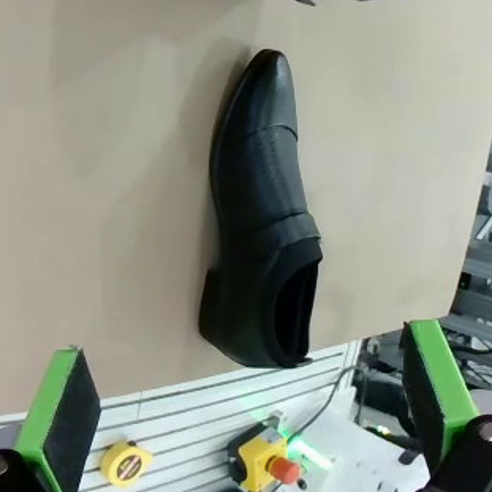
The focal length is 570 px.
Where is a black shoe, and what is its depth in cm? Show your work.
Pixel: (260, 290)
Endpoints: (255, 366), (277, 52)
Size in pixels = √((277 - 255)² + (366 - 52)²) = 315 px
Actual size ≈ 26.9 cm
Distance = focal length · actual size / size in pixels = 570 · 26.9 / 315 = 48.7 cm
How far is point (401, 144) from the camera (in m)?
0.733
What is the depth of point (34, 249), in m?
0.379
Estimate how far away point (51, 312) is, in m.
0.399
